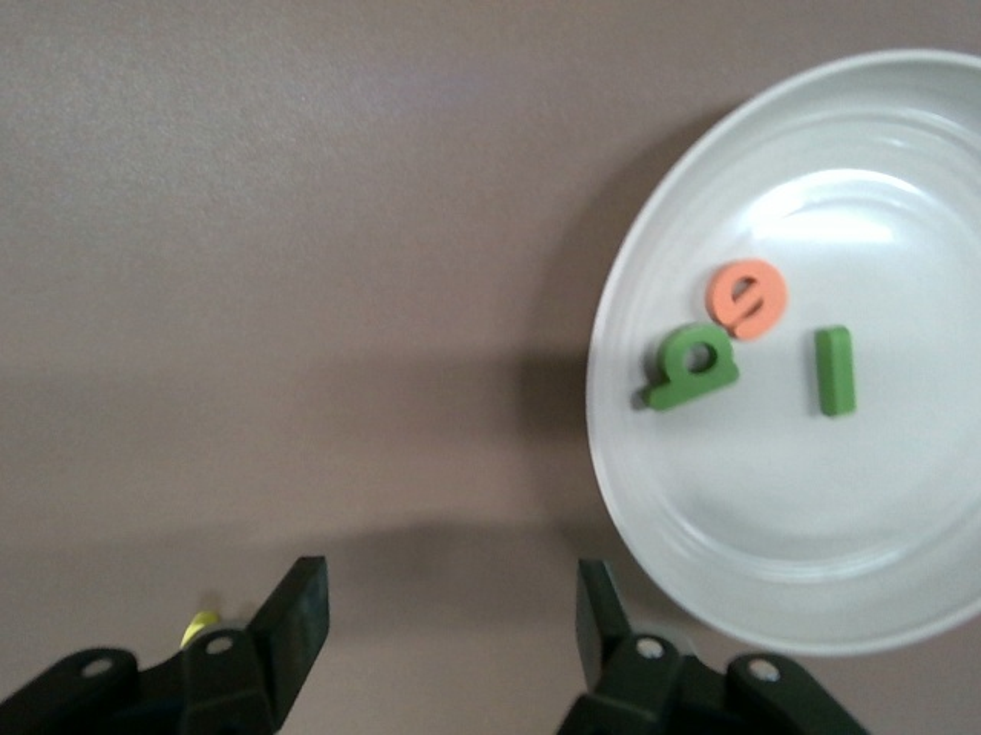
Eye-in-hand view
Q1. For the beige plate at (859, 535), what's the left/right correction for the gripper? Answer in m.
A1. Should be 0.152 metres to the right.

